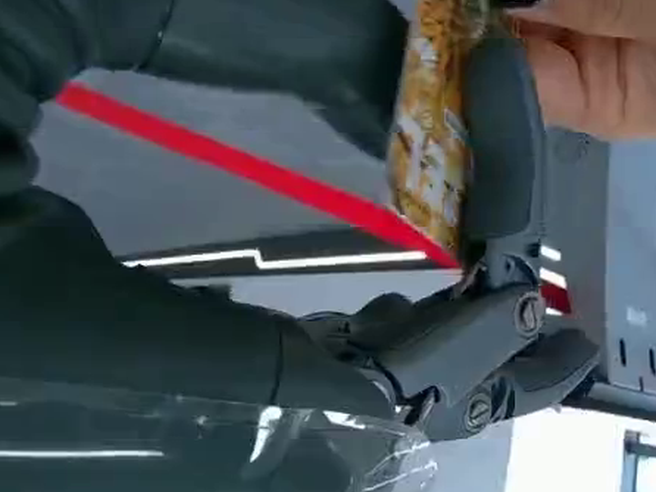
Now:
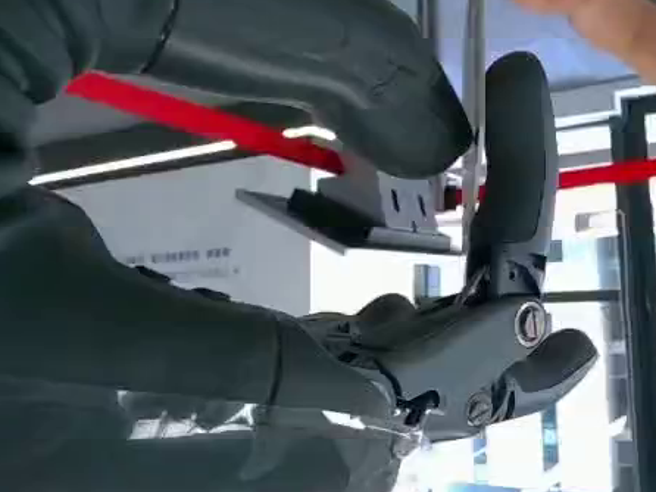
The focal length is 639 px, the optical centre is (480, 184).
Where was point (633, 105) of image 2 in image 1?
out of view
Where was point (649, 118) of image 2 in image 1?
out of view
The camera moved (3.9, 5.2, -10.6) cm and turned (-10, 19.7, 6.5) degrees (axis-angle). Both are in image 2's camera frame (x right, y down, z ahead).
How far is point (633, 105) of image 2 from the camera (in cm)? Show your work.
Match in image 1: out of view, so can't triangulate
Depth ≈ 346.8 cm
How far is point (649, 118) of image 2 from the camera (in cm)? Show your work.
Match in image 1: out of view, so can't triangulate
Depth ≈ 343.7 cm
